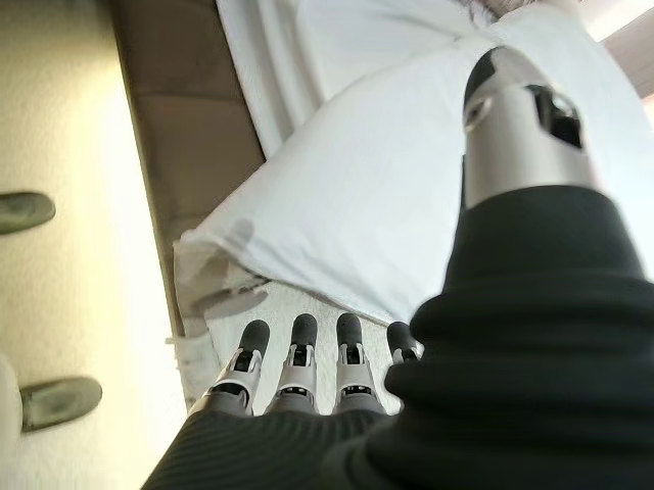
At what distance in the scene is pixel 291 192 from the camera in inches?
13.37

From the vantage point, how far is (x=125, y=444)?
1.675 feet

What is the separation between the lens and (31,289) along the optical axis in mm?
506

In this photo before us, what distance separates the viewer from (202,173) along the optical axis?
488mm

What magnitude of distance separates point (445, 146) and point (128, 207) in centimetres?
57.0

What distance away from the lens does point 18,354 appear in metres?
0.476

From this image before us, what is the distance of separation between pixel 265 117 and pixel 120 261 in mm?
368

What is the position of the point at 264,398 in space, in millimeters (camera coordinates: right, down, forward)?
(-70, 168, 355)

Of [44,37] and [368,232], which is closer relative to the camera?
[368,232]

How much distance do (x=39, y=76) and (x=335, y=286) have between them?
71.2cm

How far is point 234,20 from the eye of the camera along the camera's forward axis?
59.3cm

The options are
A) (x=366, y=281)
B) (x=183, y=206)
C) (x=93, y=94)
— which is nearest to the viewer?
(x=366, y=281)

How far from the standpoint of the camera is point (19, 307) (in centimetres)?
49.3

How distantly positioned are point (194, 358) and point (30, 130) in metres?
0.537

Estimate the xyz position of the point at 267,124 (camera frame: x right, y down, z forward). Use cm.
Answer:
(-10.2, -21.2, 54.2)

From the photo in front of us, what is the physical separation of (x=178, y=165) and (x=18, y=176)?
0.307 metres

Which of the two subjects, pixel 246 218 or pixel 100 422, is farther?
pixel 100 422

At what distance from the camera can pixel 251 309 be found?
0.378 meters

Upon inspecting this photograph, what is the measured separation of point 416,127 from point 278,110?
0.783ft

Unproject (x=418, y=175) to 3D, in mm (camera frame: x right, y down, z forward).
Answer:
(107, -86, 375)

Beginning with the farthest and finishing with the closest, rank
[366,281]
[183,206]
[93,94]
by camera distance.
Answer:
[93,94]
[183,206]
[366,281]

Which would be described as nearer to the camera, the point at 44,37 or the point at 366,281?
the point at 366,281

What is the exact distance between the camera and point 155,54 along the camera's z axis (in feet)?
1.712
